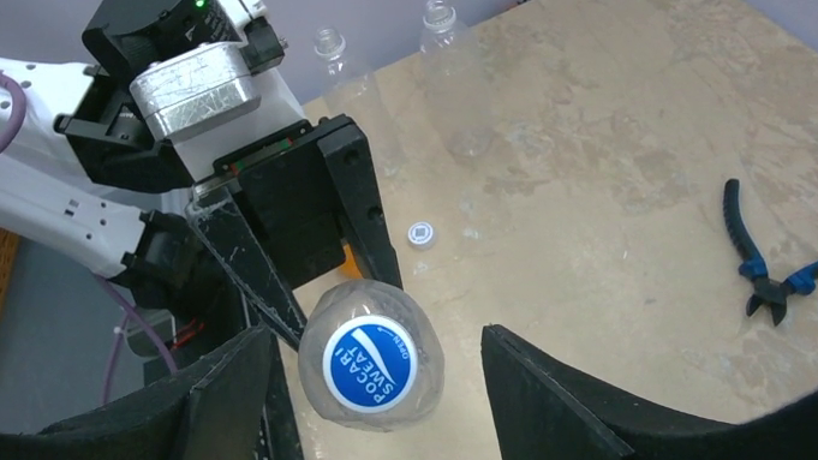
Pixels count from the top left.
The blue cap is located 1.9 cm from the end effector's fingertips.
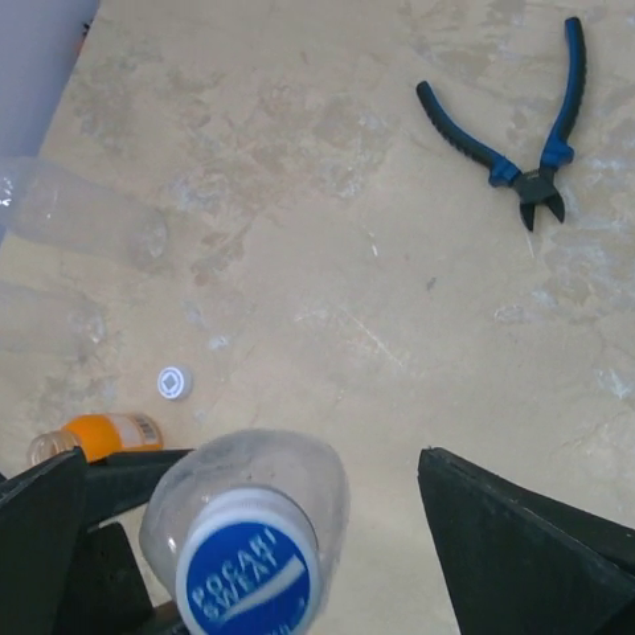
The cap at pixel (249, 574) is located 3.6 cm from the end effector's fingertips.
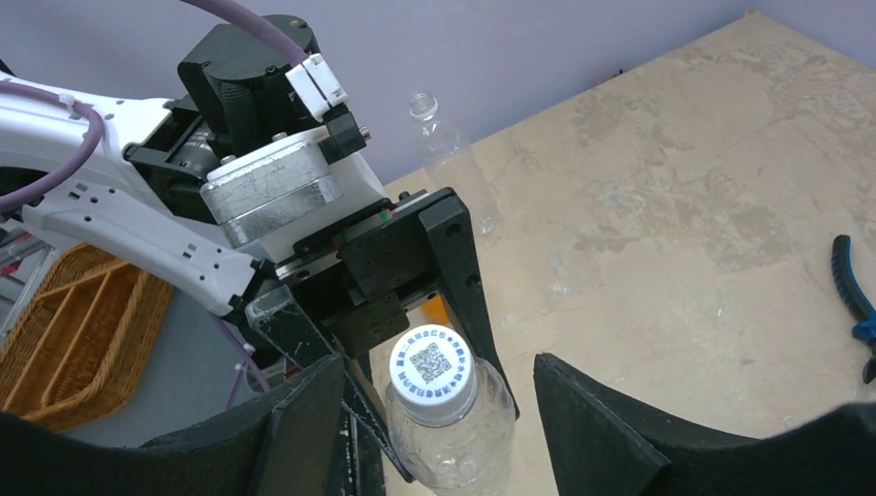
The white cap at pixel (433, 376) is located 1.0 cm from the end effector's fingertips.
